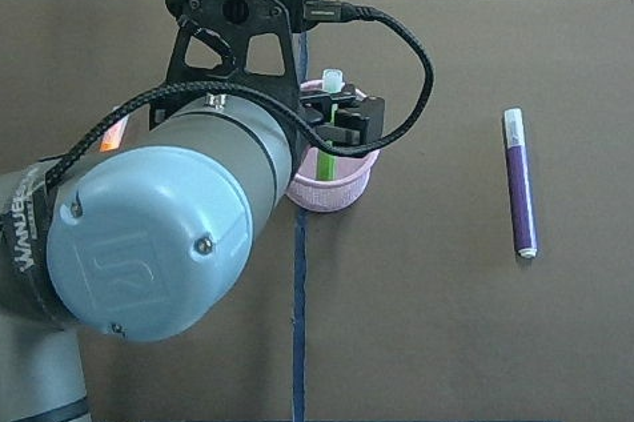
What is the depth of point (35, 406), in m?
0.41
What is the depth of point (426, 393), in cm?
76.4
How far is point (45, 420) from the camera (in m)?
0.42
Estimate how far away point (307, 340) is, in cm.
78.2
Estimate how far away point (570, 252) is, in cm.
81.2
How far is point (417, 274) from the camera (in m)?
0.80
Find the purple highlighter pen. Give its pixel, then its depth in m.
(514, 120), 0.852 m
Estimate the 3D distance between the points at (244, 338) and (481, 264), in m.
0.21
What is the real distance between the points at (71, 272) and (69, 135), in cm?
48.5
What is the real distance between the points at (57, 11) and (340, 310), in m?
0.39
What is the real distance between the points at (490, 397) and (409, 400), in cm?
6.7
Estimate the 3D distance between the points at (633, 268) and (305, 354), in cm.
29.1
